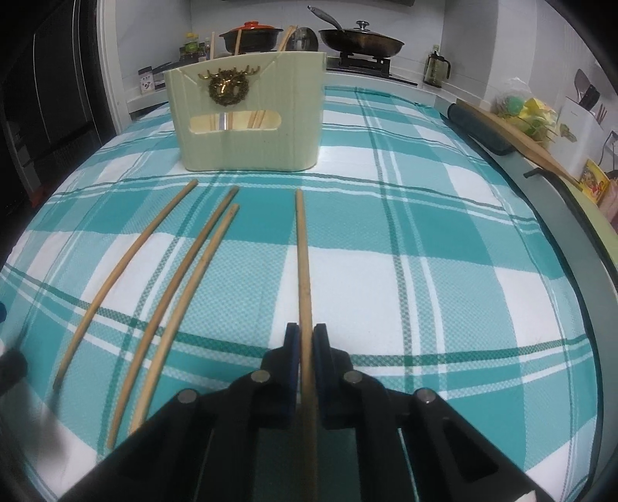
measured distance the cream utensil holder located at <247, 151> to the spot at <355, 108>	327 millimetres
range delta the cream utensil holder located at <247, 151> minus the spot at <231, 267>	57 millimetres
sensor-to-spot at <212, 316> distance	132 millimetres
lens-to-spot at <428, 197> distance	213 millimetres
distance from the spot at <231, 267> to the spot at <377, 273>	99 millimetres
